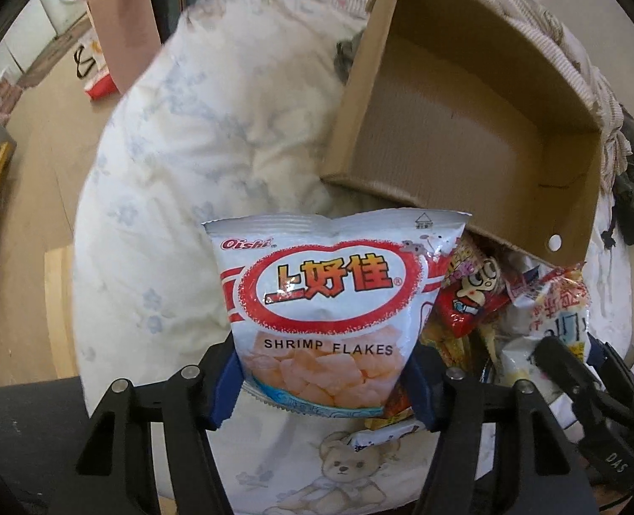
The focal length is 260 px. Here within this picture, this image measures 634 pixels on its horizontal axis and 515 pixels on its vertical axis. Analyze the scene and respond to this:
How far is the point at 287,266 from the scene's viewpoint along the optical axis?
0.307ft

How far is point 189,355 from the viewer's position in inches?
6.47

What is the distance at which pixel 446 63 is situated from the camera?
0.624 feet

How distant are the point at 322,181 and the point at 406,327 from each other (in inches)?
6.01

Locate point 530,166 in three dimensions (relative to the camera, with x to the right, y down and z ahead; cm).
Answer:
(27.2, -11.5, 23.0)

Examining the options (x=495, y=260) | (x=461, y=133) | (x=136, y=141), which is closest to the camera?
(x=495, y=260)

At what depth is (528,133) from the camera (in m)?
0.217

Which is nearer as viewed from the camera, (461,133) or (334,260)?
(334,260)

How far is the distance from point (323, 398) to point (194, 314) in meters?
0.126

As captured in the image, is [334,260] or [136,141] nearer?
[334,260]

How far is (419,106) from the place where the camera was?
0.669 feet

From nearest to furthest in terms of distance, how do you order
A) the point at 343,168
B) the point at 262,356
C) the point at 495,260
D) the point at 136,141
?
the point at 262,356 < the point at 343,168 < the point at 495,260 < the point at 136,141

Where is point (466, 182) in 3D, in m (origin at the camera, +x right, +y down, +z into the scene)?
(0.152, -0.077, 0.224)

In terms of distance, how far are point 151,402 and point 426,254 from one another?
112 mm

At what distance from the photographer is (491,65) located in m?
0.160

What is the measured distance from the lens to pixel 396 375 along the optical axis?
8.1 cm

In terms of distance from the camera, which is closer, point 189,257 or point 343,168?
point 343,168

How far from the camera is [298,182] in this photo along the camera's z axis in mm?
203

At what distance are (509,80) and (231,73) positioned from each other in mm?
297

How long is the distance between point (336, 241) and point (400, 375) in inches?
2.32

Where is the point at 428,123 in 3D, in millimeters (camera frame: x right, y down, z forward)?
(106, -128, 208)

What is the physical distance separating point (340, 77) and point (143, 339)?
316 millimetres

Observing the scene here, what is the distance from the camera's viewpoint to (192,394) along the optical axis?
66mm
